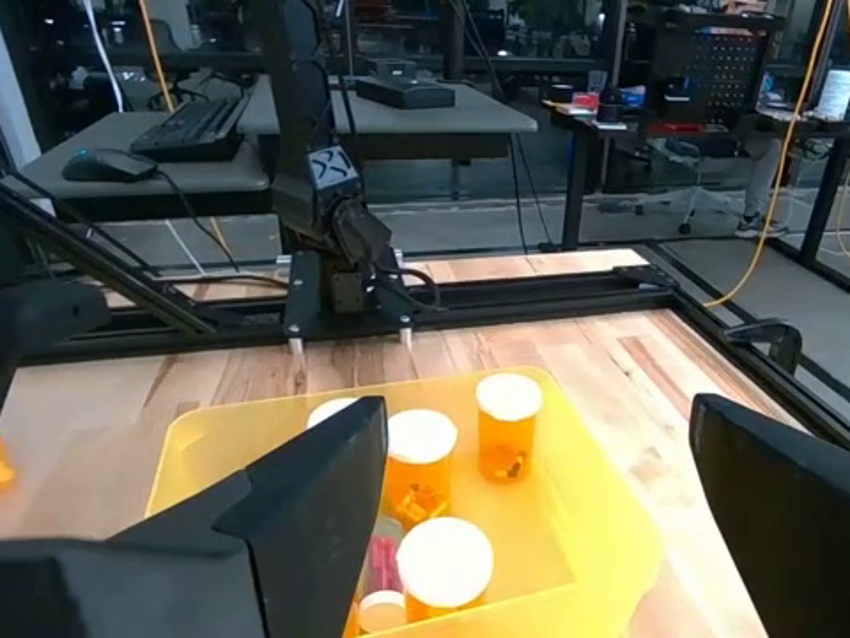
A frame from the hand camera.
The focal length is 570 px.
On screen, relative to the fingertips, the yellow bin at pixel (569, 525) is lower.
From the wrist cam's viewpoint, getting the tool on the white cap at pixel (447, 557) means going down.
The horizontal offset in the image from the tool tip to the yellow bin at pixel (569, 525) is 3.9 centimeters to the right.
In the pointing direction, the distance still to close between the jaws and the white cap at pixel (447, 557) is 11.4 centimeters.
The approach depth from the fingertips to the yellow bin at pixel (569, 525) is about 20.2 centimeters.
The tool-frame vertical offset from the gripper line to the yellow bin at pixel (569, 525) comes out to 19.7 centimeters down.
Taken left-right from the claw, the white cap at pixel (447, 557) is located 3.1 centimeters to the left.
